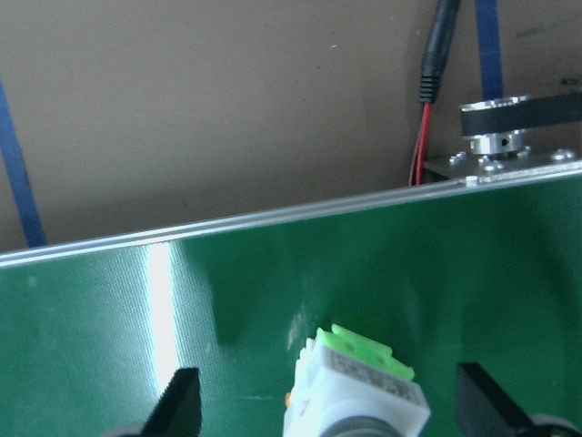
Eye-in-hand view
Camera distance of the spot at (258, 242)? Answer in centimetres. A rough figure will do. 15 centimetres
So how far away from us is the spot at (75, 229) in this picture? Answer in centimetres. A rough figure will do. 22 centimetres
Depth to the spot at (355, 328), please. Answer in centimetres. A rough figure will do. 16 centimetres
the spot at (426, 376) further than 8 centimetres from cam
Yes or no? yes
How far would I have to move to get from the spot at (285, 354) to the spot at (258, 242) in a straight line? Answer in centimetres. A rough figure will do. 4 centimetres
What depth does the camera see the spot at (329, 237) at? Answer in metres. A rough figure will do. 0.15 metres
